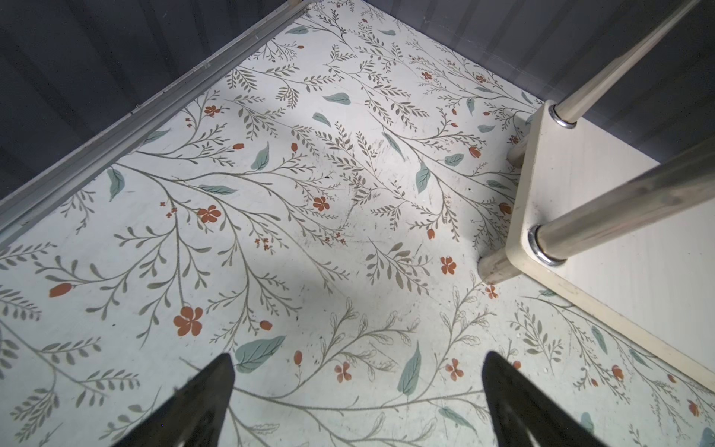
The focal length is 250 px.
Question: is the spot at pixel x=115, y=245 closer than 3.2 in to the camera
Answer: no

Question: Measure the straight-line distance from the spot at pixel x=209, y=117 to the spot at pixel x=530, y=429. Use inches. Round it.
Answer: They're about 12 in apart.

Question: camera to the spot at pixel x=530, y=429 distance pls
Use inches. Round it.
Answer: Its depth is about 3 in.

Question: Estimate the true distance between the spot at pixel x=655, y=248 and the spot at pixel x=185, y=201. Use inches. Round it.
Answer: Around 15 in.

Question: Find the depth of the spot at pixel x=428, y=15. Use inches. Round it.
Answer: It's 16 in away.

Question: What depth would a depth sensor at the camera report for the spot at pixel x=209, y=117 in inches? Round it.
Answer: That's 9 in.

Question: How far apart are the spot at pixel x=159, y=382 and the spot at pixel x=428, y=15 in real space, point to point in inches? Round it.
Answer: Just about 21 in.

